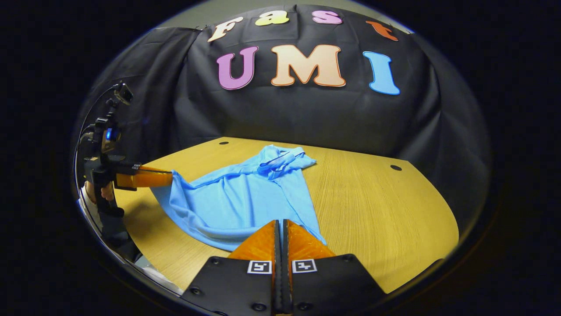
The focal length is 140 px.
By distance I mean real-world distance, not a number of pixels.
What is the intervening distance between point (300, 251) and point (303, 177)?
285 mm

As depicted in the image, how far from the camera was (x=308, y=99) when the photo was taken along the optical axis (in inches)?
23.16

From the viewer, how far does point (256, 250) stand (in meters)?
0.08

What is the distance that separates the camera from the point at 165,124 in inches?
27.71

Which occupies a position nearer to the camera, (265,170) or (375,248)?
(375,248)

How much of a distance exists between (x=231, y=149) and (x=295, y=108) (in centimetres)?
37.3

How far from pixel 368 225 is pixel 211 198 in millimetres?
321

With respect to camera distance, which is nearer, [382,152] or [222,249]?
[222,249]

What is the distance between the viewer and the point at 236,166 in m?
0.42

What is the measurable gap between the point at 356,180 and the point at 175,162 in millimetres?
655

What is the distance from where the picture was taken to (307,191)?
30.2 centimetres

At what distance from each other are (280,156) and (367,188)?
0.28 m

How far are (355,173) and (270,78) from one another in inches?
24.43

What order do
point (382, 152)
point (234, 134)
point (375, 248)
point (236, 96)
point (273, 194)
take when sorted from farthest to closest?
point (234, 134) > point (236, 96) > point (382, 152) > point (273, 194) > point (375, 248)

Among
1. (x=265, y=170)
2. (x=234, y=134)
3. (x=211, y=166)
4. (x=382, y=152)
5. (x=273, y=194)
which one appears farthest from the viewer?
(x=234, y=134)

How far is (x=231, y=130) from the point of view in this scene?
77.8cm

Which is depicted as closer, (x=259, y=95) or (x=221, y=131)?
(x=259, y=95)

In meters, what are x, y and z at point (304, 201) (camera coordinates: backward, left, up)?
(-0.267, -0.047, -0.089)

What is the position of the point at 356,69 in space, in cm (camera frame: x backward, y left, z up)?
(-44.9, -36.4, 50.1)

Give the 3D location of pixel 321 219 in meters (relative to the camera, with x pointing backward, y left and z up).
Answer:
(-0.221, -0.073, -0.114)

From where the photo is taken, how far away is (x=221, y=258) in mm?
61

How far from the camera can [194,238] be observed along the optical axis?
6.30 inches

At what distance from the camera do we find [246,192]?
0.967ft
